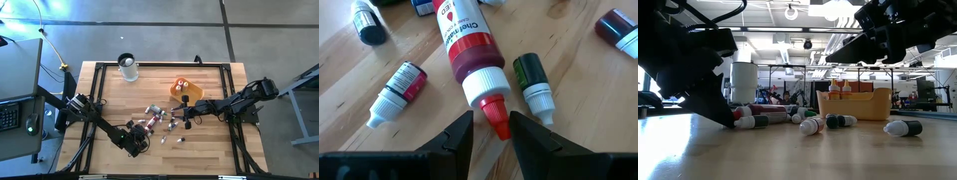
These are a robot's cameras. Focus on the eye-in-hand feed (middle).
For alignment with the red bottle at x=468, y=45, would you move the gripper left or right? left
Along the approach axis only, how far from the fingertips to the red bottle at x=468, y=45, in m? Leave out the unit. 0.005
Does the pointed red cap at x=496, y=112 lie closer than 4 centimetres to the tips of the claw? yes
